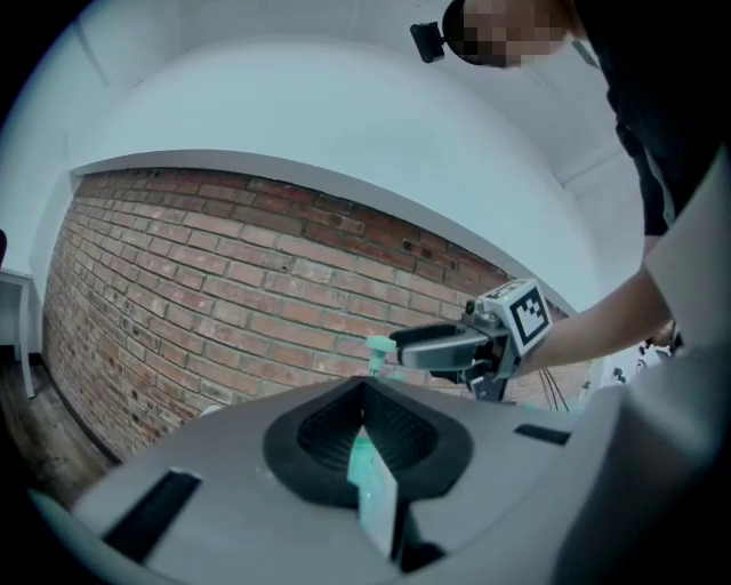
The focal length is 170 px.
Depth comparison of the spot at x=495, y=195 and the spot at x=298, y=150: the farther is the spot at x=495, y=195.
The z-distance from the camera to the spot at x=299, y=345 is 0.43 metres.
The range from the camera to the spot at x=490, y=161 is 0.56 metres.
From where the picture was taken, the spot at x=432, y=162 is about 0.45 metres away.
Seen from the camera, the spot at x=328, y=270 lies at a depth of 0.48 metres.
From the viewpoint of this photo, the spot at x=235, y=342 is 0.39 metres away.
